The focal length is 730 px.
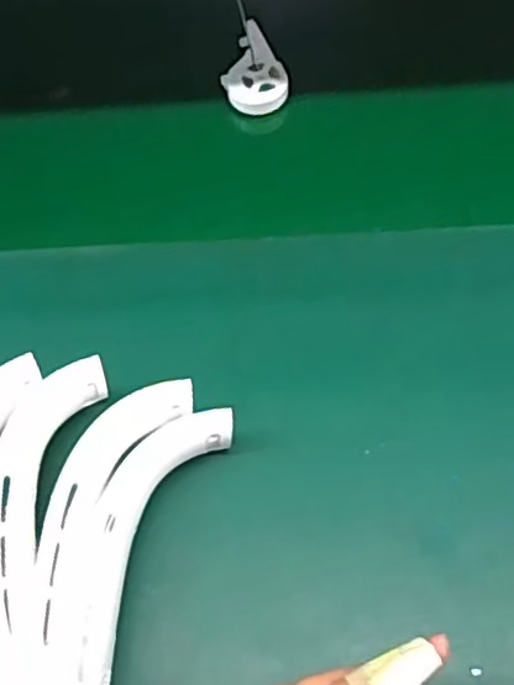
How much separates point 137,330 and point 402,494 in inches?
7.53

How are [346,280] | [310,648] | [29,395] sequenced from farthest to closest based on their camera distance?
[346,280]
[29,395]
[310,648]

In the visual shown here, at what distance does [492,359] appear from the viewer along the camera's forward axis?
1.421ft

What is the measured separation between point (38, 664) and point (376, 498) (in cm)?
20.0

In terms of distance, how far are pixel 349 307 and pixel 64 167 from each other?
0.901ft

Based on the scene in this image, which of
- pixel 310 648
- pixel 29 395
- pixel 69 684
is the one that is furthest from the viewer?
pixel 29 395

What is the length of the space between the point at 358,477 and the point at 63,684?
0.632 ft

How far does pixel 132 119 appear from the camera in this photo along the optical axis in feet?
1.907

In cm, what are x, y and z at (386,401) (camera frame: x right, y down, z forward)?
(7.5, 3.7, 42.9)

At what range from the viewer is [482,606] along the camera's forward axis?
381 millimetres

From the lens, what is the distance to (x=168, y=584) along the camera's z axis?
389 millimetres

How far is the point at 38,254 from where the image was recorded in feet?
1.610

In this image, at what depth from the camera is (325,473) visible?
417mm

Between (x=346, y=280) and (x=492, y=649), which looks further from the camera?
(x=346, y=280)

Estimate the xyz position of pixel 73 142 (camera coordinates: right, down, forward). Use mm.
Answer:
(-143, -151, 582)

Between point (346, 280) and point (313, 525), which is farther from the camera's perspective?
point (346, 280)

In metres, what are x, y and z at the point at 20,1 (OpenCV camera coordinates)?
(-0.357, -0.503, 1.150)

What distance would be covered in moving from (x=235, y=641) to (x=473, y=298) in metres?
0.242

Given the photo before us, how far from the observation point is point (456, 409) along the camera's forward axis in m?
0.427

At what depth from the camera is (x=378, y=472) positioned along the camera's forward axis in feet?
1.362

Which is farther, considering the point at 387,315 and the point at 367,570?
the point at 387,315

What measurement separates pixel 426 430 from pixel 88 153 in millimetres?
345

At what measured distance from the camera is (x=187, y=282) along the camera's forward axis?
477 millimetres
